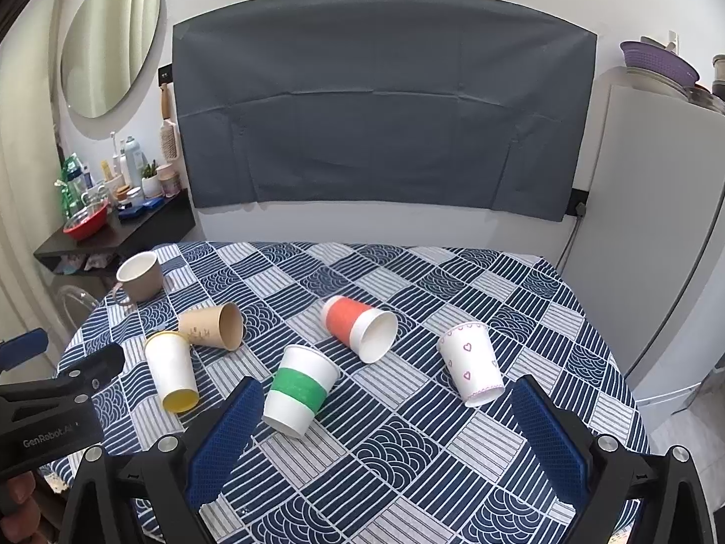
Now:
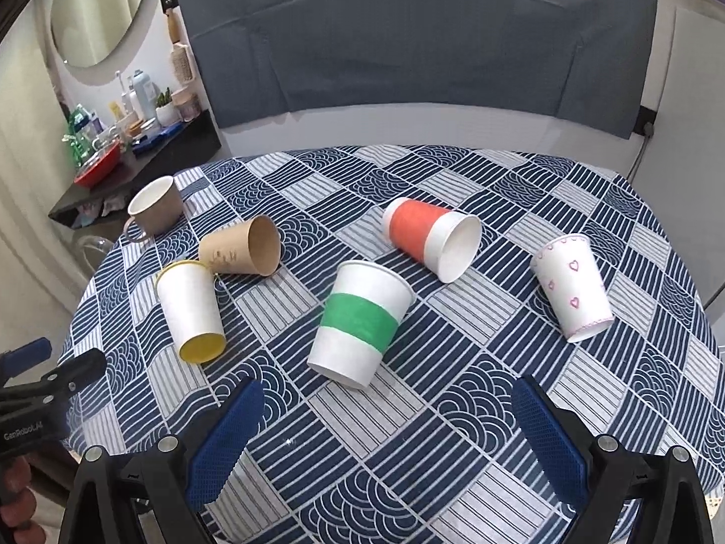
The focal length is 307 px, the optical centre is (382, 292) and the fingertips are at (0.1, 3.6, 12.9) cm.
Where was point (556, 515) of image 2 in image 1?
[458, 538]
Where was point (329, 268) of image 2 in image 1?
[280, 349]
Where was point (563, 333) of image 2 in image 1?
[463, 399]
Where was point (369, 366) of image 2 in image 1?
[305, 421]
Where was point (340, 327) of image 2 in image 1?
[285, 392]
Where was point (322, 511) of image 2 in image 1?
[268, 525]
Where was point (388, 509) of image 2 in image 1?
[318, 526]
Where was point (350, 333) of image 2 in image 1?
[292, 396]
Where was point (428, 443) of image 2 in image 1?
[349, 479]
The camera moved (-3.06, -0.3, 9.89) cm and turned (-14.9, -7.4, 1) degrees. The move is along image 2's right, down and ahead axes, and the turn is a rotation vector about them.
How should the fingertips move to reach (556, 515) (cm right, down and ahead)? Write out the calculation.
In image 1: (458, 538)
Lens distortion: large, but it mostly cancels out here
With the camera's turn undone = (458, 538) rotated by (14.9, 7.4, -1) degrees = (490, 432)
Disparity in y = 432 − 515 = -83 px
Pixels from centre = 432 − 292 = 140 px
Depth = (focal length × move down − pixels from centre × move ahead) ÷ disparity = (307 × (-0.3) − 140 × 9.89) ÷ (-83) = (-92.1 − 1384.6) ÷ (-83) = -1476.7 ÷ (-83) = 17.8 cm
Right of the camera ≈ 14.9 cm
Down from the camera ≈ 19.0 cm
From the fingertips = (right, down, depth) − fingertips = (14.9, 19.0, 17.8) − (0.1, 3.6, 12.9) = (14.8, 15.4, 4.9) cm
Between the fingers? no
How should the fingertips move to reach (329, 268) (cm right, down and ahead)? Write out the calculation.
In image 1: (280, 349)
Lens distortion: small
With the camera's turn undone = (280, 349) rotated by (14.9, 7.4, -1) degrees = (324, 269)
Disparity in x = 324 − 329 = -5 px, too small to triangulate
Estimated depth ≈ 34.2 cm
Right of the camera = (x − centre x) × depth ÷ focal length = (329 − 382) × 34.2 ÷ 307 = -5.9 cm
Down from the camera = (y − centre y) × depth ÷ focal length = (268 − 292) × 34.2 ÷ 307 = -2.7 cm
From the fingertips = (right, down, depth) − fingertips = (-5.9, -2.7, 34.2) − (0.1, 3.6, 12.9) = (-6.0, -6.3, 21.3) cm
Between the fingers? no
